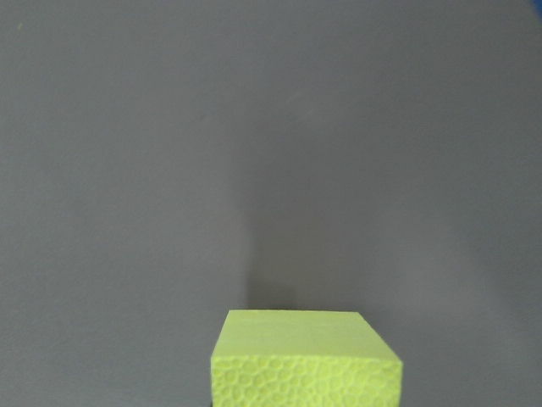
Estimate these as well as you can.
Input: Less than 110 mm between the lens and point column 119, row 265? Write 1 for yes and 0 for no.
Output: 0
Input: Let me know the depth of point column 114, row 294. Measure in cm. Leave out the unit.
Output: 22.1
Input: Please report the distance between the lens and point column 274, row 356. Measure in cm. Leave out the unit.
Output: 14.7
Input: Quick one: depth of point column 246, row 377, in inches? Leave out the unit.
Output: 5.8
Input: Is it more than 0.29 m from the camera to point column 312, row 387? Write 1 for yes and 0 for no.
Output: 0
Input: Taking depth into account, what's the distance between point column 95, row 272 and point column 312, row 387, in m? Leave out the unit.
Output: 0.138
